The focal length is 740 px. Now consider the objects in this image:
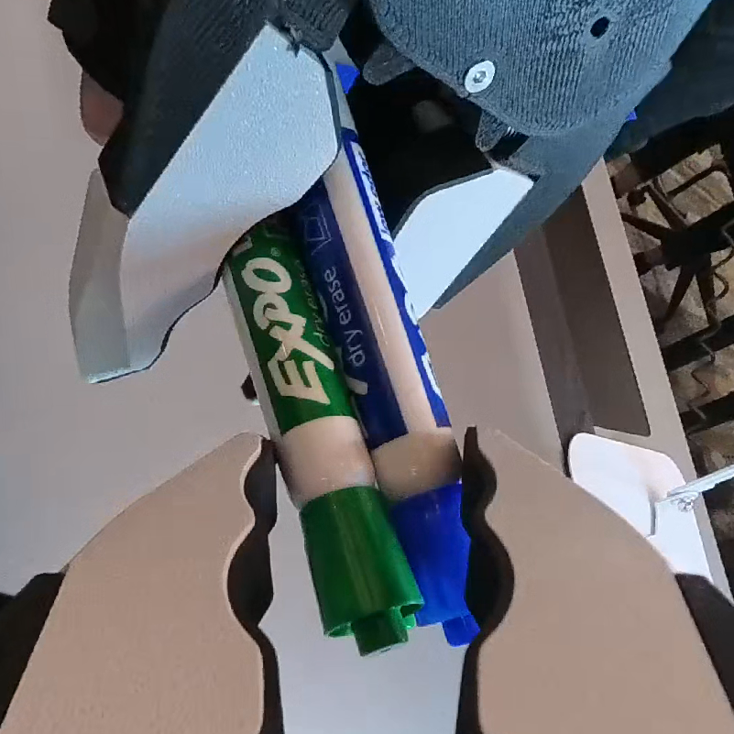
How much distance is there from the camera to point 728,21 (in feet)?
4.478

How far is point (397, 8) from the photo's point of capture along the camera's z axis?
0.399 ft

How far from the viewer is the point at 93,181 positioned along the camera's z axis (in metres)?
0.144

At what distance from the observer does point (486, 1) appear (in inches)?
5.00

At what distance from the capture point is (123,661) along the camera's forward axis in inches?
3.01
